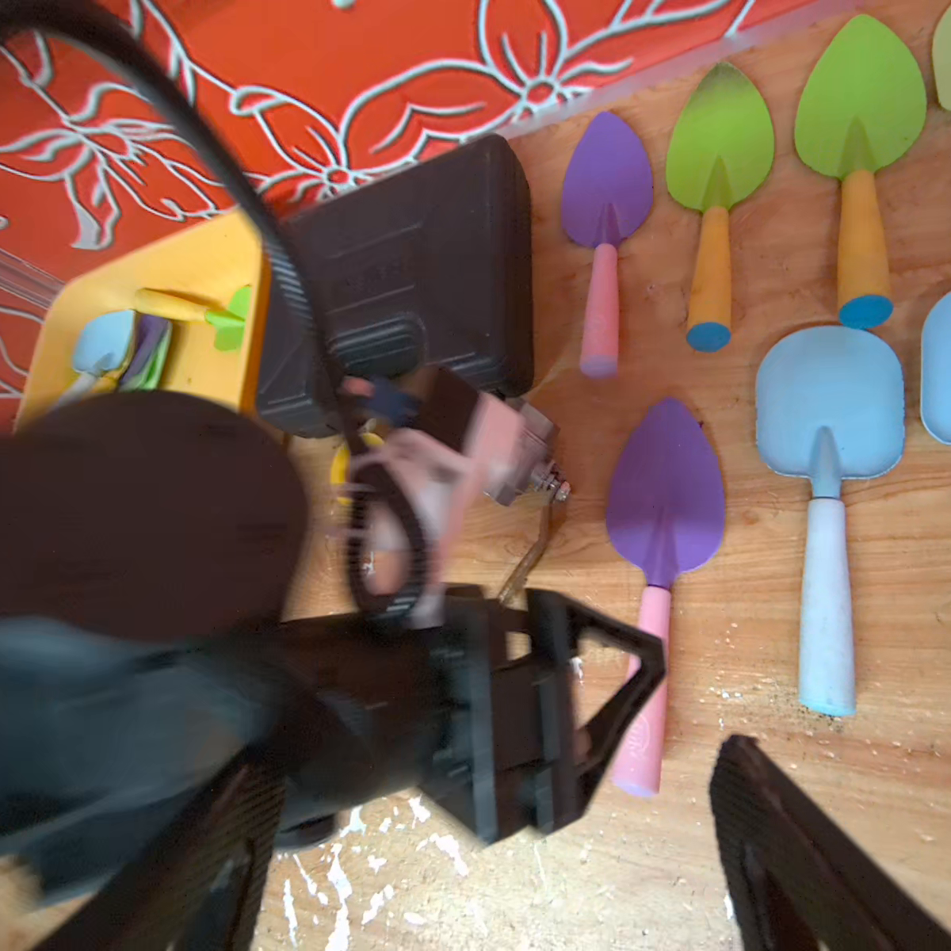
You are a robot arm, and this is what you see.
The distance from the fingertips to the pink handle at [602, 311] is 0.317 m.
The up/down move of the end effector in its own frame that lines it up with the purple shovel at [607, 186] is 0.083 m up.
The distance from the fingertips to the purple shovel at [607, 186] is 0.421 m.
